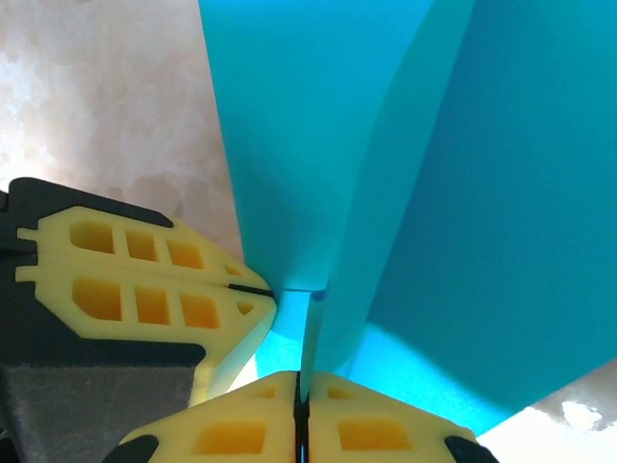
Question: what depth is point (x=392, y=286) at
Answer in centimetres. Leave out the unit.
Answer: 10.2

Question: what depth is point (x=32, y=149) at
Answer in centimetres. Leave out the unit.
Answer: 18.0

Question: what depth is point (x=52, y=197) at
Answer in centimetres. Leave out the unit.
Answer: 9.8

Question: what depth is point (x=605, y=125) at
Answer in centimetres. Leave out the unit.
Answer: 7.4

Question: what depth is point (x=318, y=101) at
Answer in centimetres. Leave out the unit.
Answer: 10.3

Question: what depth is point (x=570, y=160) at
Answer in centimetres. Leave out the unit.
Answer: 7.8

